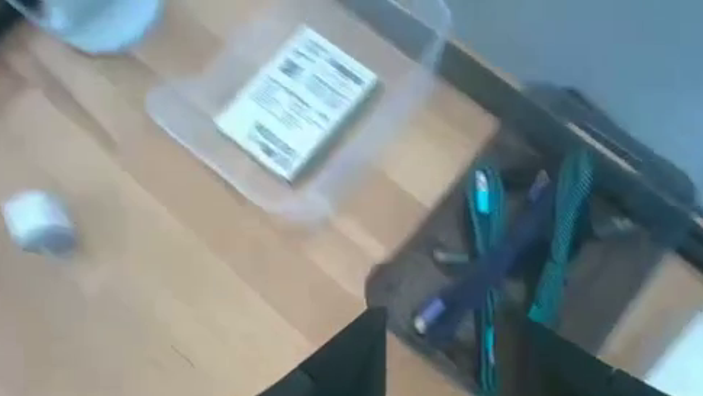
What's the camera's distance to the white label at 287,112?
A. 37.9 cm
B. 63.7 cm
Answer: A. 37.9 cm
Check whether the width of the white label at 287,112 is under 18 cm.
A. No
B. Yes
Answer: B. Yes
